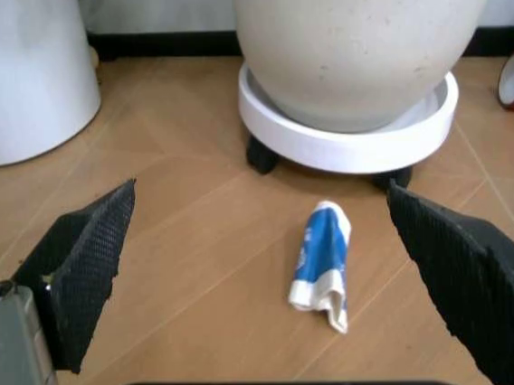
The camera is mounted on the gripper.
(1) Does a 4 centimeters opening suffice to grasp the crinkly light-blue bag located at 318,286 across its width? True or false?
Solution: False.
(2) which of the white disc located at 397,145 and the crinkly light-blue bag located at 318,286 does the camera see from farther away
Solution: The white disc.
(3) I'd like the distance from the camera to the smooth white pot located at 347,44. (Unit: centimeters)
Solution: 36.9 centimeters.
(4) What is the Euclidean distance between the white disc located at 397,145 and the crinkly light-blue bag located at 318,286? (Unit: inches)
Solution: 8.1 inches.
